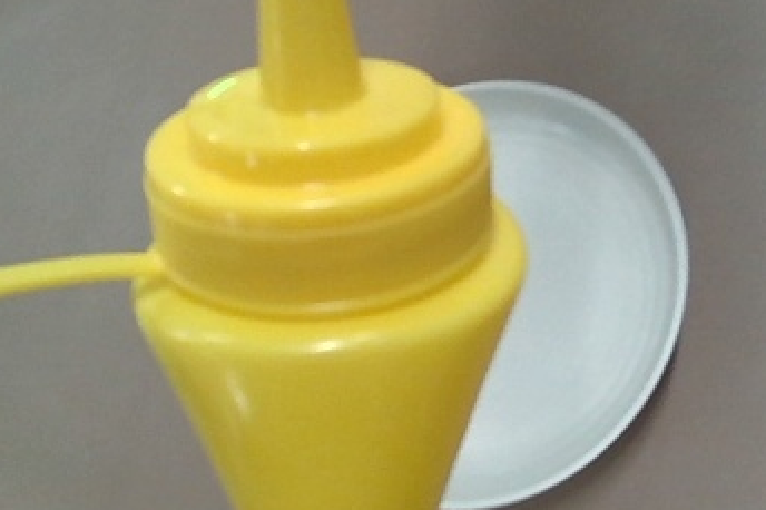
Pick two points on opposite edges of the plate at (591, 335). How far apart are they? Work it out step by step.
True size ≈ 17.1 cm
Opposite edges: (560, 482), (577, 95)
Apparent size = √((577 - 560)² + (482 - 95)²) = 387 px
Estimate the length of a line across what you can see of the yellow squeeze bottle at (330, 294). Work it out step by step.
True size ≈ 4.0 cm
Opposite edges: (153, 243), (496, 343)
Apparent size = √((496 - 153)² + (343 - 243)²) = 357 px
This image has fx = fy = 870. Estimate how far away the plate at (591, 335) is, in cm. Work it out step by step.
Distance from the camera = focal length · true size / apparent size = 870 · 17.1 / 387 = 38.4 cm
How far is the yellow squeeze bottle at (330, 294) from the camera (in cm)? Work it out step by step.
Distance from the camera = focal length · true size / apparent size = 870 · 4.0 / 357 = 9.7 cm
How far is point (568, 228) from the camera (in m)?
0.395
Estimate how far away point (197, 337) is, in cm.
9.1
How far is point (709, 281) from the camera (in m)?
0.369
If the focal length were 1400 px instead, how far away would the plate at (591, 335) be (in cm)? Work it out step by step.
Distance from the camera = focal length · true size / apparent size = 1400 · 17.1 / 387 = 61.9 cm
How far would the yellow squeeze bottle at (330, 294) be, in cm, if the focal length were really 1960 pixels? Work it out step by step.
Distance from the camera = focal length · true size / apparent size = 1960 · 4.0 / 357 = 22.0 cm
